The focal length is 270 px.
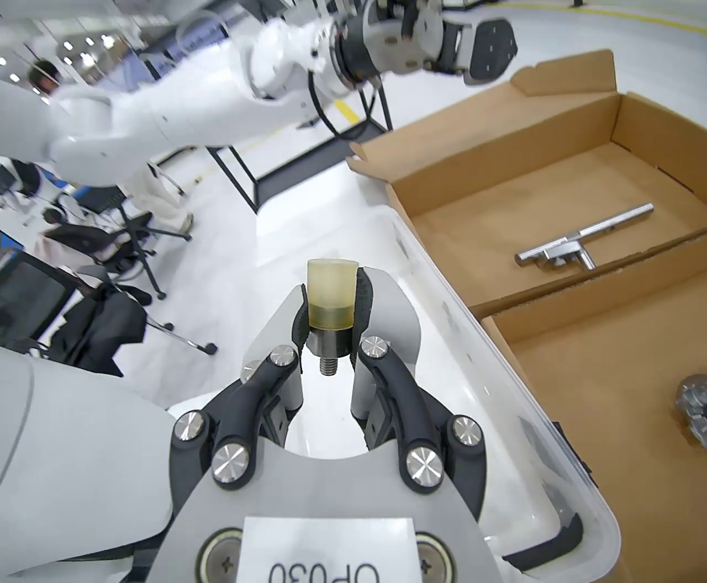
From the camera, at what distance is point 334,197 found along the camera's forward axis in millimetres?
503

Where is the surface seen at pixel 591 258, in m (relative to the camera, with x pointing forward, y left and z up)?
(0.259, -0.259, 0.028)

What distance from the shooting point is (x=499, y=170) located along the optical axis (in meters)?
0.355

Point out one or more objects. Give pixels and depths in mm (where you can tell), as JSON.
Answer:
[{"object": "yellowish rubber-capped stud", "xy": [328, 301], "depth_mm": 113}, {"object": "clear tray", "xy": [501, 360]}]

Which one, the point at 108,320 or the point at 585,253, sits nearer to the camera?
the point at 585,253

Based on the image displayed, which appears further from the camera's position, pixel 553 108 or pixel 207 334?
pixel 207 334

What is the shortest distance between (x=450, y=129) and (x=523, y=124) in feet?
0.503

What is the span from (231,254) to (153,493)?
1.776 metres

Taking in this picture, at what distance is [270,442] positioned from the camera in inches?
2.53

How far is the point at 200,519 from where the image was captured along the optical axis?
5.1cm

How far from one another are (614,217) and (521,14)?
3937 mm

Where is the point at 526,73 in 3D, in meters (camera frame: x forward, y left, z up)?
(0.436, -0.329, 0.374)

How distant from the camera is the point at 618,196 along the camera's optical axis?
0.284 meters

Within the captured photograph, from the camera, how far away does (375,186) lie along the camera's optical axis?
18.40 inches

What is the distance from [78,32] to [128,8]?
0.835 metres

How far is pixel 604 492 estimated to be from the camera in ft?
0.539

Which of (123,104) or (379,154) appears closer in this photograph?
(123,104)

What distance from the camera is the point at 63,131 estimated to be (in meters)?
0.317
